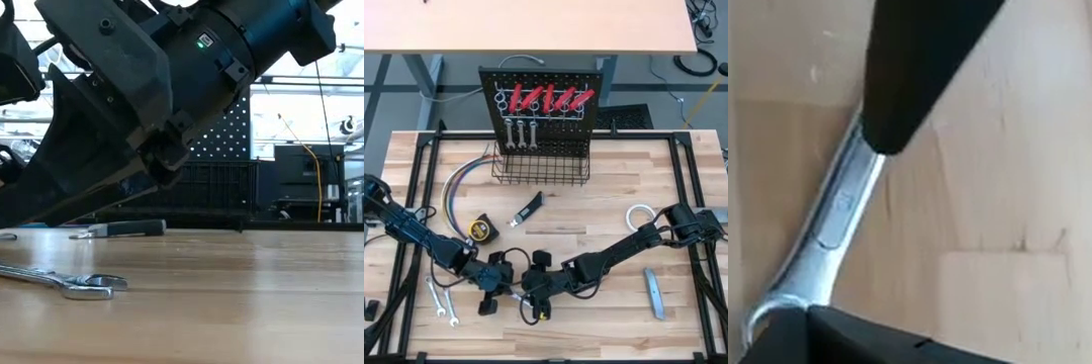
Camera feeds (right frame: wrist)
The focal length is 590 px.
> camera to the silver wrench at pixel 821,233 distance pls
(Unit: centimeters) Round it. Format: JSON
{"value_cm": 13}
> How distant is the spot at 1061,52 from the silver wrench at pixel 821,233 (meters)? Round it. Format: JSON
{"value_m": 0.10}
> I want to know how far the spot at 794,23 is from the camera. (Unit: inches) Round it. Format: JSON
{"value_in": 6}
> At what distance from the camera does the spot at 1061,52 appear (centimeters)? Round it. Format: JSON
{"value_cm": 19}
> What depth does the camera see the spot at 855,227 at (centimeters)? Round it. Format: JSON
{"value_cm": 14}
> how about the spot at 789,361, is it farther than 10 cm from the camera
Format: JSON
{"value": false}
